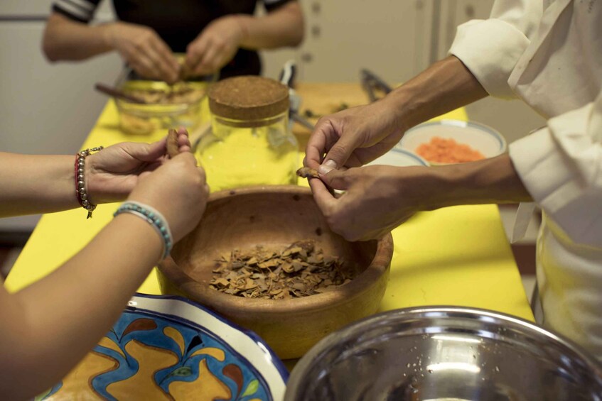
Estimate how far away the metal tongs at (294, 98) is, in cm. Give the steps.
Endpoints: (288, 60), (309, 130)
Real size ≈ 18.5 cm
Size in the image = √((309 − 288)² + (130 − 60)²) = 73 px
Focal length ≈ 630 px
Distance from the camera = focal length × real size ÷ size in the image = 630 × 18.5 ÷ 73 = 159.7 cm
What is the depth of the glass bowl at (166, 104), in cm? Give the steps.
Endpoints: (115, 107), (208, 108)
Real size ≈ 22.8 cm
Size in the image = √((208 − 115)² + (108 − 107)²) = 93 px
Distance from the camera = focal length × real size ÷ size in the image = 630 × 22.8 ÷ 93 = 154.5 cm
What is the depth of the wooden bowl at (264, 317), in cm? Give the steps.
Endpoints: (202, 216), (376, 311)
Real size ≈ 31.1 cm
Size in the image = √((376 − 202)² + (311 − 216)²) = 198 px
Distance from the camera = focal length × real size ÷ size in the image = 630 × 31.1 ÷ 198 = 99.0 cm
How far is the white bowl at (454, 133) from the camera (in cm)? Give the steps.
Endpoints: (396, 146), (507, 146)
Real size ≈ 26.4 cm
Size in the image = 507 − 396 = 111 px
Distance from the camera = focal length × real size ÷ size in the image = 630 × 26.4 ÷ 111 = 149.8 cm
